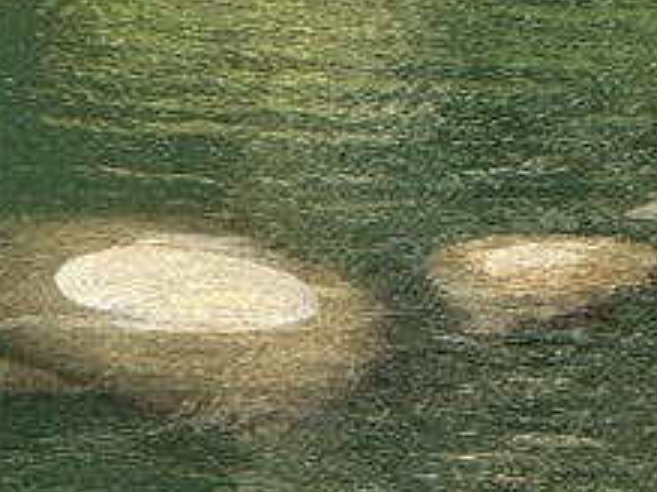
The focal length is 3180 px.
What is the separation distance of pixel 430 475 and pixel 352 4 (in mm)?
6983

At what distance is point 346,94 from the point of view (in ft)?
47.6

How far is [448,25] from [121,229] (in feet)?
13.1

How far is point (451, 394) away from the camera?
1051 centimetres

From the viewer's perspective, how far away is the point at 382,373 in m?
10.7

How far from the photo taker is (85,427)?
33.5ft

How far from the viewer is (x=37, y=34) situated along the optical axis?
15.9 metres

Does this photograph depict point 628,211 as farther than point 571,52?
No

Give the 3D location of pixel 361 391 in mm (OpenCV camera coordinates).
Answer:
(110, 483, 10562)

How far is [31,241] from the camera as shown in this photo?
12227 mm

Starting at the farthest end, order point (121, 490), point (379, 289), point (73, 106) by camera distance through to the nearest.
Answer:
point (73, 106)
point (379, 289)
point (121, 490)

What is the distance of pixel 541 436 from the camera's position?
1011 centimetres

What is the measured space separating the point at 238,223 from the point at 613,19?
13.5 feet

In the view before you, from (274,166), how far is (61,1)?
3622 mm

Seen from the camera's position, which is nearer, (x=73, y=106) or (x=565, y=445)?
(x=565, y=445)

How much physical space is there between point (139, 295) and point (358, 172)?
2060 mm

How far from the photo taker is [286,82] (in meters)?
14.8

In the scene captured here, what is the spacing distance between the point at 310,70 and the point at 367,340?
13.7 feet

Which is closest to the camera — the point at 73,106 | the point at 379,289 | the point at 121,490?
the point at 121,490

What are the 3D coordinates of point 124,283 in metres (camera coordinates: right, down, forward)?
(-0.74, 0.14, 11.50)

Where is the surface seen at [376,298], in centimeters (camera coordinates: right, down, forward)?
(17, 19, 1148)

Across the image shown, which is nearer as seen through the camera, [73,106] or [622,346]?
[622,346]

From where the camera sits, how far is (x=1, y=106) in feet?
47.3
